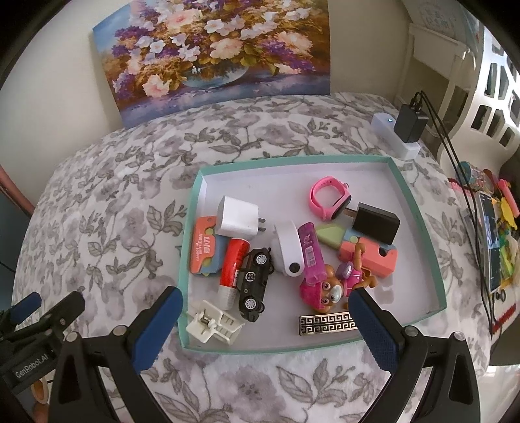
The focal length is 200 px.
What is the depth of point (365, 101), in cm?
39.5
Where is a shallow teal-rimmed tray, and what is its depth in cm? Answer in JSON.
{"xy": [419, 221], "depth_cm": 20.2}
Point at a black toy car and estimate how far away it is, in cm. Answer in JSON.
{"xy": [255, 285], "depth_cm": 18.1}
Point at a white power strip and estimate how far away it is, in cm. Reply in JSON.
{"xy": [395, 137], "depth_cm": 28.3}
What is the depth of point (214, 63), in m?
0.34
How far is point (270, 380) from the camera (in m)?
0.16
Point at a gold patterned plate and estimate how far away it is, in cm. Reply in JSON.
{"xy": [327, 323], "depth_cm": 17.3}
